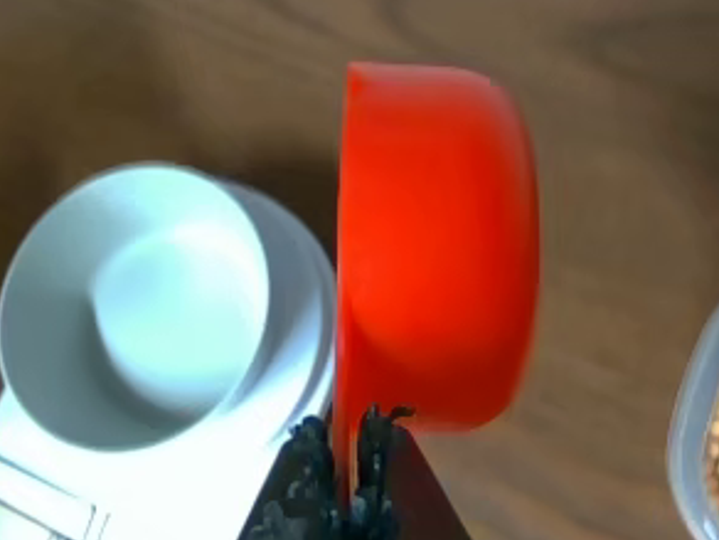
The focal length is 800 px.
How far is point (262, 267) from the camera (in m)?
0.32
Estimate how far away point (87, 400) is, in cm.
34.6
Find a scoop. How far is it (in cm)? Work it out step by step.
Location: (439, 210)
Edges: (337, 261), (536, 266)
Size in the image = sqrt((536 - 337)**2 + (266 - 261)**2) = 199 px
True size ~ 2.7 cm
Distance from the camera = focal length * true size / size in the image = 800 * 2.7 / 199 = 10.9 cm
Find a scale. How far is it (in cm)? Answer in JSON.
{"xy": [89, 533], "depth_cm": 36.1}
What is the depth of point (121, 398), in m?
0.36
